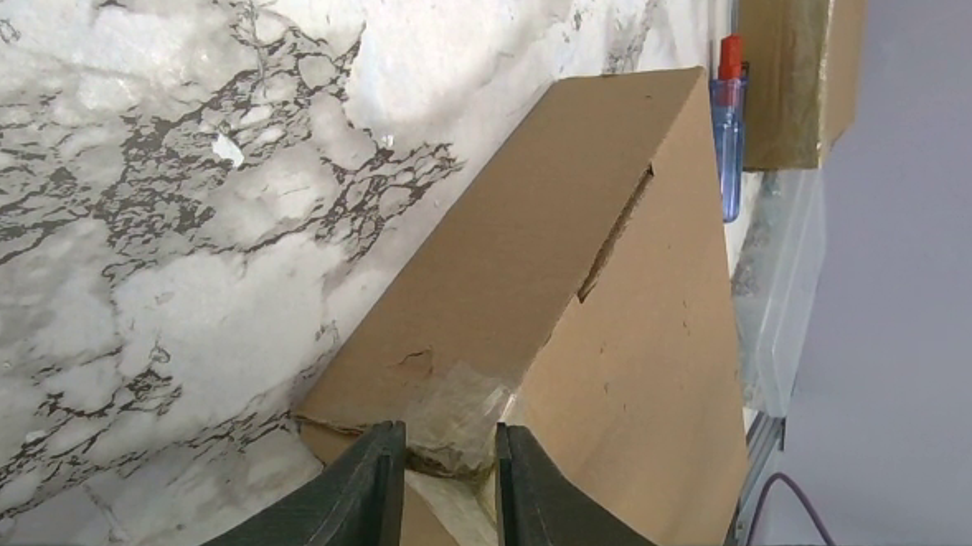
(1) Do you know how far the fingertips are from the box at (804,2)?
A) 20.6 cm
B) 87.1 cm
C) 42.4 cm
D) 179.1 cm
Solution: C
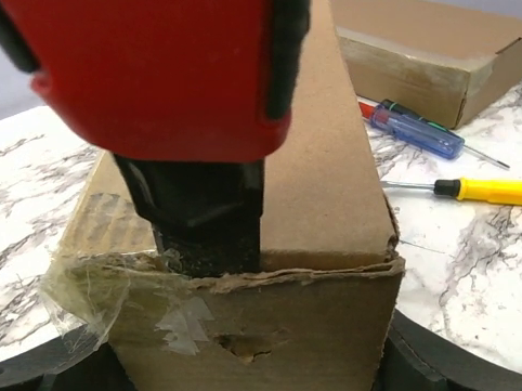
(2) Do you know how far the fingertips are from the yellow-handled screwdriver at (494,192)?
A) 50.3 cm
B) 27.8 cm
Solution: B
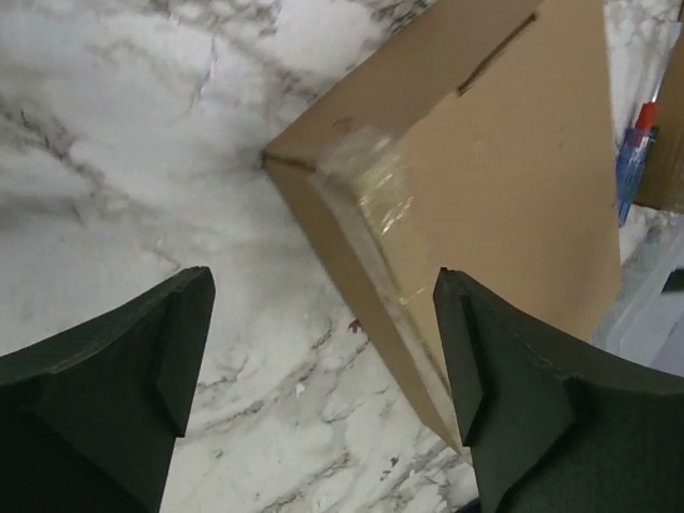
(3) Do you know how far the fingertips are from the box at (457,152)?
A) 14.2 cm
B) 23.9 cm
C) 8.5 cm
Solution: C
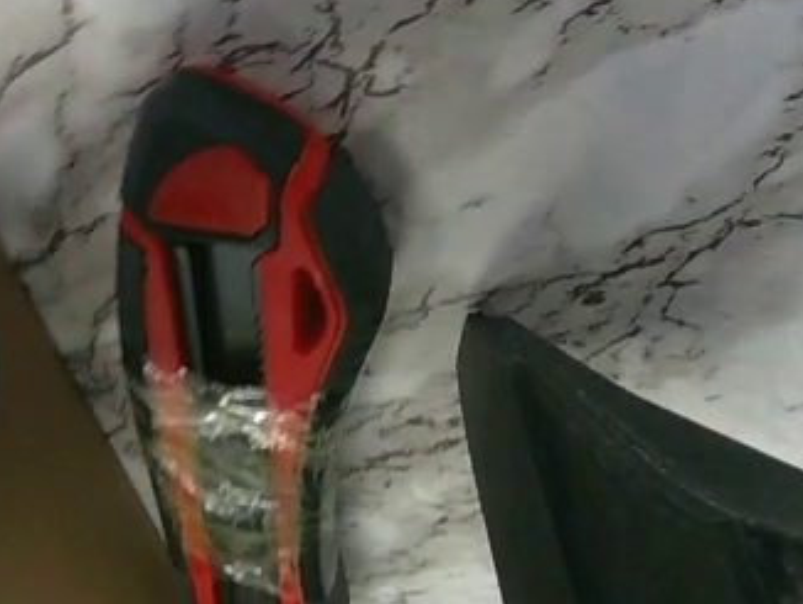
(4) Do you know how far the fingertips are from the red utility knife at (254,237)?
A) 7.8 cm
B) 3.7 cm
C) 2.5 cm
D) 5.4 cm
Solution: C
